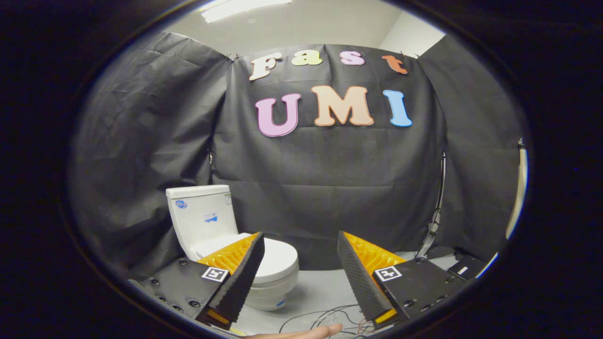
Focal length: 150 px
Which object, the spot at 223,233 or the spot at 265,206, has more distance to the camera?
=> the spot at 265,206
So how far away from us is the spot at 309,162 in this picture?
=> 84.9 cm
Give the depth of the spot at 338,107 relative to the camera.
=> 79.1 cm
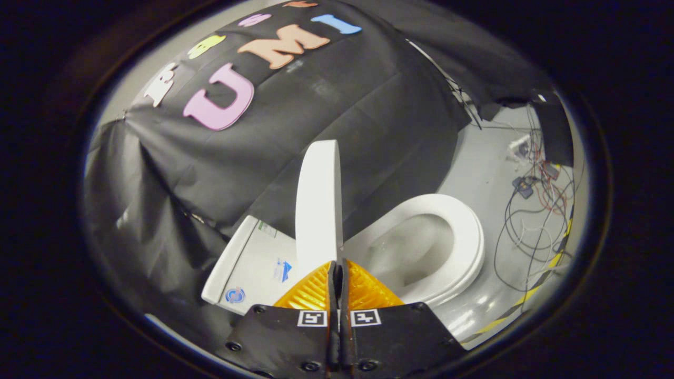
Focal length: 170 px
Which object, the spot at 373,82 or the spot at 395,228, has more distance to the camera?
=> the spot at 373,82
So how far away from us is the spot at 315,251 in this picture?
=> 13.6 cm
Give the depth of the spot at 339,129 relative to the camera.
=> 62.8 cm
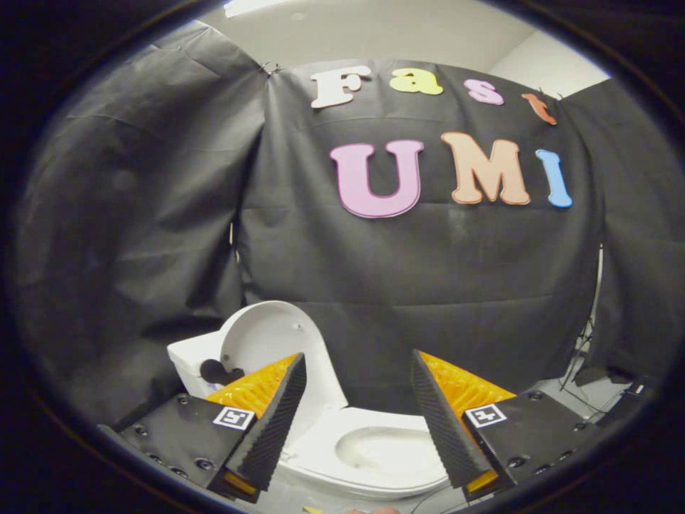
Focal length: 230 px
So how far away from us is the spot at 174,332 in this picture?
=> 48.6 cm
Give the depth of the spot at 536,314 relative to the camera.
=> 62.6 cm
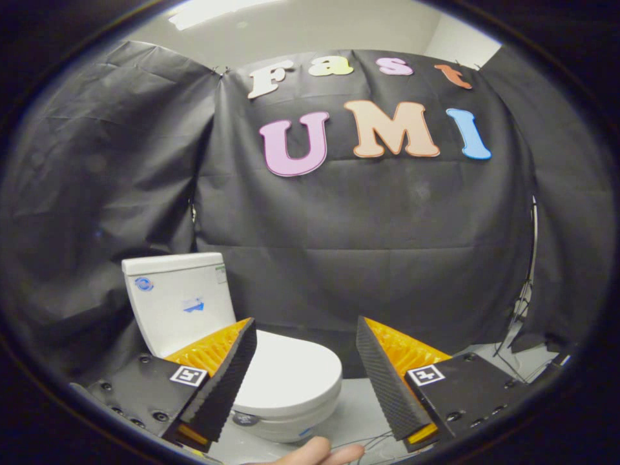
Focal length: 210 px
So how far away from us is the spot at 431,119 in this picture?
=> 64.4 cm
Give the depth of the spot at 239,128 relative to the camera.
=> 87.6 cm
